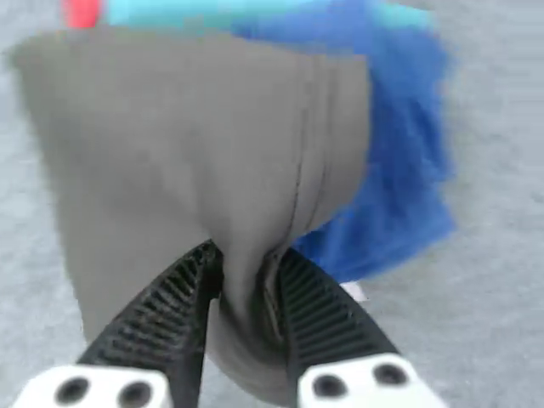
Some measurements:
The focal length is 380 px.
distance from camera to the spot at pixel [148, 395]?
A: 12.8 cm B: 7.2 cm
B

How far away does the spot at pixel [395, 54] sit from the point where this was shot?
A: 9.6 cm B: 28.9 cm C: 16.7 cm
C

Need to know if the spot at pixel [51, 308] is further from the camera than the spot at pixel [488, 348].
A: Yes B: No
B

Could you estimate how far the spot at pixel [180, 23] is from the camera?
A: 9.5 cm B: 43.8 cm C: 20.4 cm
C

What's the distance to the spot at pixel [493, 191] from the camera position?
A: 18.7 cm B: 27.0 cm
B

i need the depth for the spot at pixel [503, 312]
A: 13.4 cm B: 28.0 cm
B

